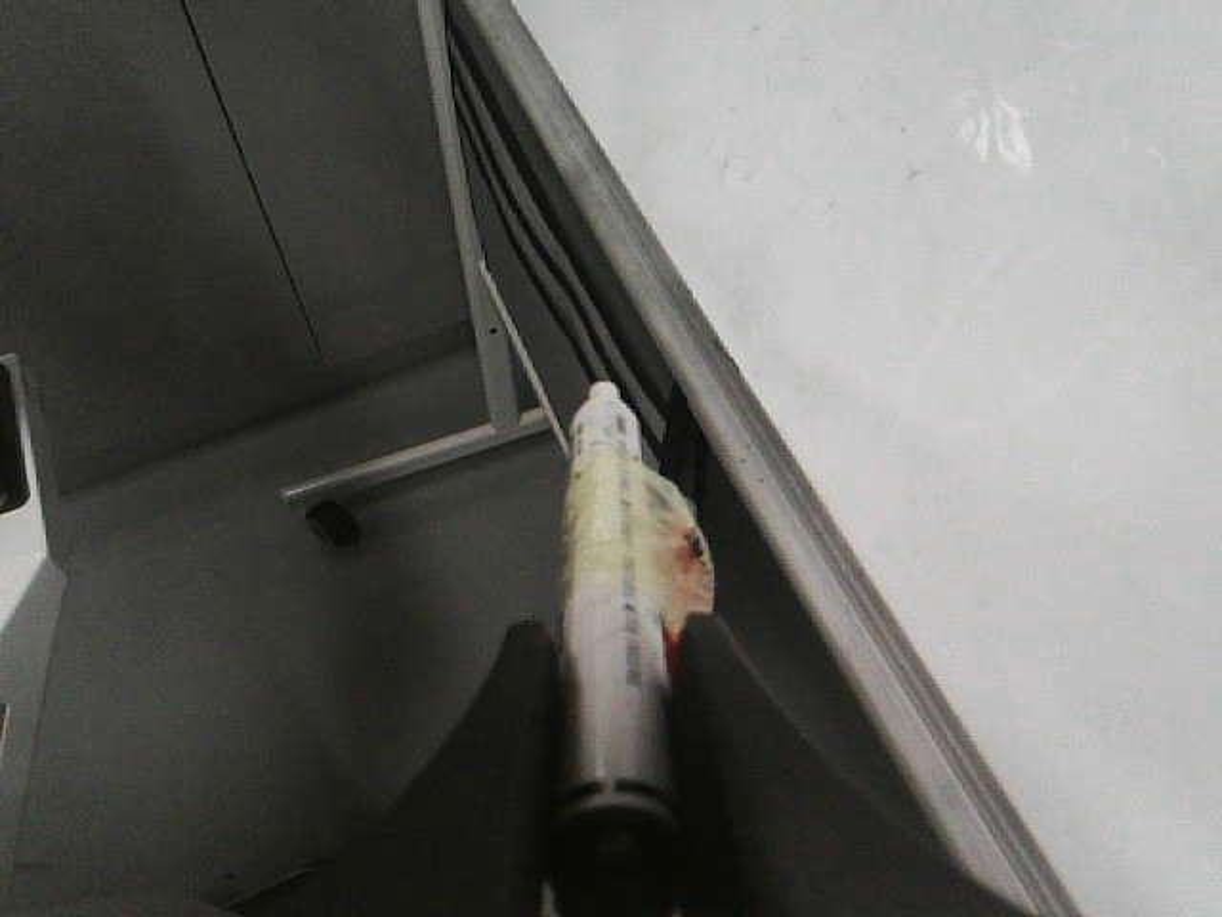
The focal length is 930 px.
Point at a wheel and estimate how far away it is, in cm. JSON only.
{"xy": [335, 522], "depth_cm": 125.8}
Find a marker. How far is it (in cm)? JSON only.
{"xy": [615, 554], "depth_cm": 12.2}
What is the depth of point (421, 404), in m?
1.382
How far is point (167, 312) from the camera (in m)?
1.142
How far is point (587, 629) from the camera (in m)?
0.108
